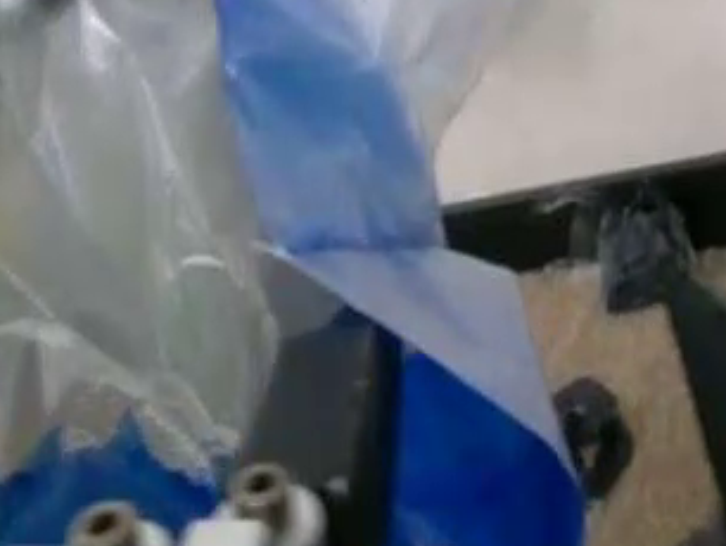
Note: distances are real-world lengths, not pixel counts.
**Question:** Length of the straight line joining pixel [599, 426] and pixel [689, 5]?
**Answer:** 19.6 centimeters

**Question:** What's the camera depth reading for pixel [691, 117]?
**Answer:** 46.8 centimeters

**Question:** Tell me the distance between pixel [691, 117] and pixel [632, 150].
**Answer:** 4.4 centimeters

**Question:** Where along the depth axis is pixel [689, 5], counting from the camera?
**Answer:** 44.2 centimeters

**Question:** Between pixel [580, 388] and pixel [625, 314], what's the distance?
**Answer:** 7.2 centimeters

